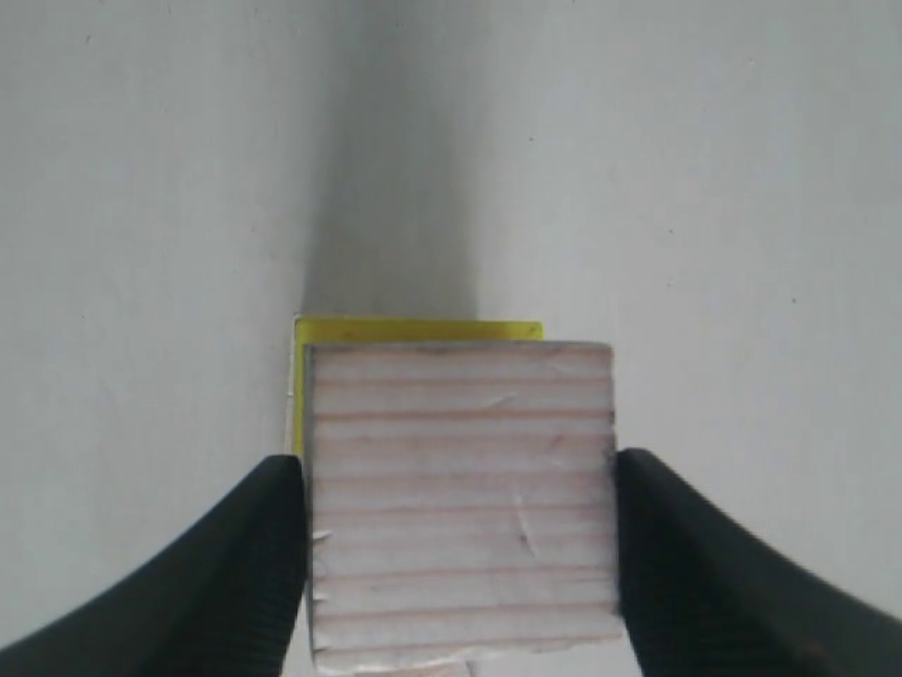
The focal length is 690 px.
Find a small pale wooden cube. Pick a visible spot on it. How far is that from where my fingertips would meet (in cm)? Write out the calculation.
Where the fingertips would meet: at (457, 505), depth ≈ 12.0 cm
Small pale wooden cube: at (461, 485), depth ≈ 10.9 cm
Ahead = object depth - fingertip depth = 10.9 - 12.0 = -1.1 cm
Right of the fingertips ≈ 0.0 cm
Down from the fingertips ≈ -0.6 cm
Total distance = sqrt(ahead^2 + right^2 + down^2) = sqrt((-1.1)^2 + 0.0^2 + (-0.6)^2) = 1.3 cm
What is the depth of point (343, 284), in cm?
30.3
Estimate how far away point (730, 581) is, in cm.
7.7
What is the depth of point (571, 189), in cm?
33.0
